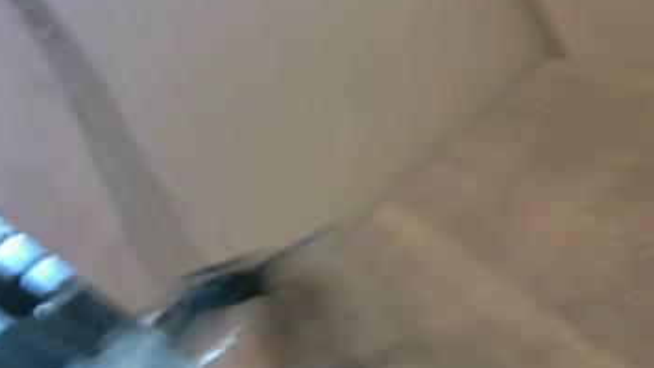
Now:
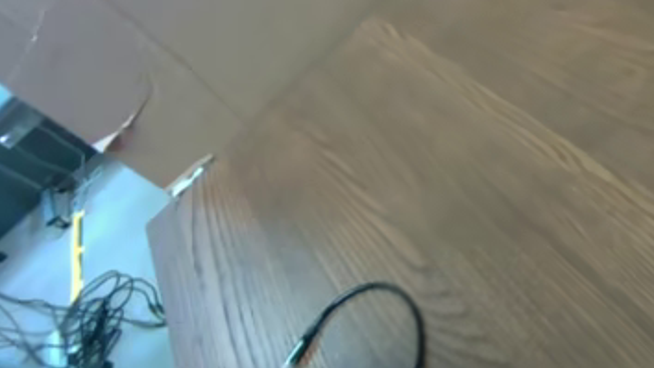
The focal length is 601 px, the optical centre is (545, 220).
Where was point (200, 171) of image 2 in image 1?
[229, 341]
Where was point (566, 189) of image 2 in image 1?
[547, 358]
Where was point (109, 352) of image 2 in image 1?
out of view
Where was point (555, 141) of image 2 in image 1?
[540, 315]
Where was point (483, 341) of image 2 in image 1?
out of view
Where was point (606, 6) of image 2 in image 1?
[586, 196]
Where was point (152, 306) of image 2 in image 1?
out of view
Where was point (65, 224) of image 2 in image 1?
out of view
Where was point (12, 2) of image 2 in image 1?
[95, 204]
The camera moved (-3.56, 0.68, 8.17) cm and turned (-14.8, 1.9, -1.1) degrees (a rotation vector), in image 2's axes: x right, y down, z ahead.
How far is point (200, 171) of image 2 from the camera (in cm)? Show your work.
Same point in image 1: (229, 341)
Lens distortion: small
Without the rotation = (229, 341) rotated by (14.8, -1.9, 1.1) degrees = (208, 179)
Parallax in x = 208 - 200 = 8 px, too small to triangulate
Depth ~ 83.0 cm
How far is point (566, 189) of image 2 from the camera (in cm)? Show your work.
Same point in image 1: (547, 358)
Lens distortion: small
Without the rotation = (547, 358) rotated by (14.8, -1.9, 1.1) degrees = (526, 200)
Parallax in x = 526 - 566 = -40 px
Pixels from centre = 526 - 545 = -19 px
Depth = (focal length * move right - pixels from centre * move ahead) / parallax = (601 * (-3.56) - (-19) * 8.17) / (-40) = (-2139.56 - (-155.23)) / (-40) = -1984.33 / (-40) = 49.6 cm
